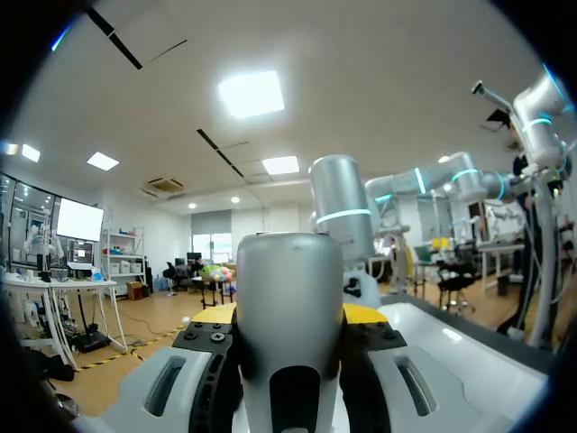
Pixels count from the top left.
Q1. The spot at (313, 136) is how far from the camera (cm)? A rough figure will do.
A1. I'd estimate 262 centimeters.

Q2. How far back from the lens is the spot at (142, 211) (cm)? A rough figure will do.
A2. Depth: 385 centimeters.

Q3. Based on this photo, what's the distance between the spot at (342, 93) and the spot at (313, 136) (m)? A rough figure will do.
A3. Close to 0.94 meters.

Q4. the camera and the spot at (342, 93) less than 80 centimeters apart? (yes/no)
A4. No

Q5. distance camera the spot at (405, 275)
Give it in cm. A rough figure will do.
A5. The depth is 205 centimeters.

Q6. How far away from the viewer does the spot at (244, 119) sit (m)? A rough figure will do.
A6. Maybe 2.08 meters.

